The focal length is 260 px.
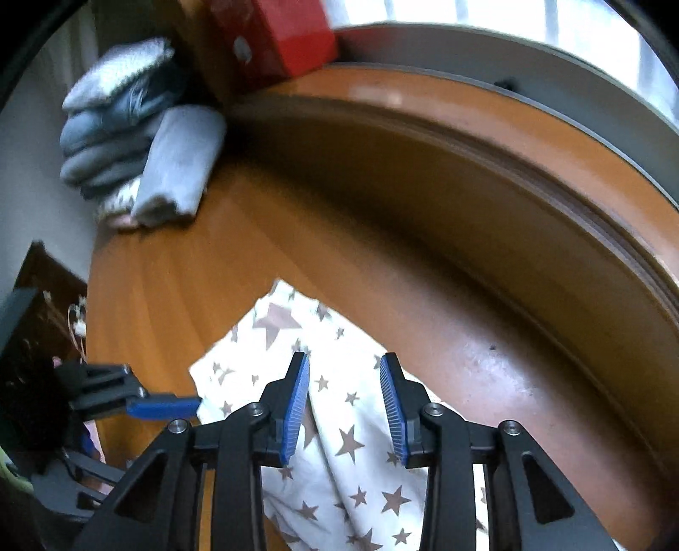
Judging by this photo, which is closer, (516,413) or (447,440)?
(447,440)

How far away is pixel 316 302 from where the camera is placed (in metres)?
0.20

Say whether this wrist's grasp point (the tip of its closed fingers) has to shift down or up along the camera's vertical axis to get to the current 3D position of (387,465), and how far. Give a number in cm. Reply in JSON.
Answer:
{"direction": "down", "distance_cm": 6.9}

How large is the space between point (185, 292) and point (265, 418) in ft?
0.77

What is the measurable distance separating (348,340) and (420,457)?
4.76 inches

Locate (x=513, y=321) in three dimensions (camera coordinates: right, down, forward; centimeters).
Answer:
(12.8, 2.5, 16.1)

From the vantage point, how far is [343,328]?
188 millimetres

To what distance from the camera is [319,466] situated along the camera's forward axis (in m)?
0.14

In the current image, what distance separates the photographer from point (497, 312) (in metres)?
0.17

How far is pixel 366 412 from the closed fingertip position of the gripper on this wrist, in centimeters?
4.8

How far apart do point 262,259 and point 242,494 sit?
8.75 inches

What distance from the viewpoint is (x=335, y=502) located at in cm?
12.2

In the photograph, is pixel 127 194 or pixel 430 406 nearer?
pixel 430 406

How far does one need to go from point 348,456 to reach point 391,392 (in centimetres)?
7.4

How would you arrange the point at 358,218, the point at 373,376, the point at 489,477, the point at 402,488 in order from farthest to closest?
the point at 358,218 → the point at 373,376 → the point at 402,488 → the point at 489,477

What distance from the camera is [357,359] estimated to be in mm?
173

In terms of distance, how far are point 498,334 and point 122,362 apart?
0.39 metres

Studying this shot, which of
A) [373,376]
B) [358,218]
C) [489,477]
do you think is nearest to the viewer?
[489,477]

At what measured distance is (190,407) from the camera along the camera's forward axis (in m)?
0.15

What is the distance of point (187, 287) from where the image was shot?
0.26 metres

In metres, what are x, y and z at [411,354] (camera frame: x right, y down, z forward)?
(0.049, 0.045, 0.171)

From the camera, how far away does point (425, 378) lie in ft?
0.52

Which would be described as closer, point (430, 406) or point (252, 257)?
point (430, 406)

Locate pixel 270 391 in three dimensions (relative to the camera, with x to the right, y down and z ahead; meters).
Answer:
(-0.026, 0.040, 0.092)

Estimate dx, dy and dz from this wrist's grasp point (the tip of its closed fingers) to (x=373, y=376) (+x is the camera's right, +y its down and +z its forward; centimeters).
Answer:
(2.1, 2.2, 3.5)

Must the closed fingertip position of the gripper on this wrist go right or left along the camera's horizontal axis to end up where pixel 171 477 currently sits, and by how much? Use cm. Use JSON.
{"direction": "left", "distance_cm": 4.6}

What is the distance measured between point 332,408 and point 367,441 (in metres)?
0.03
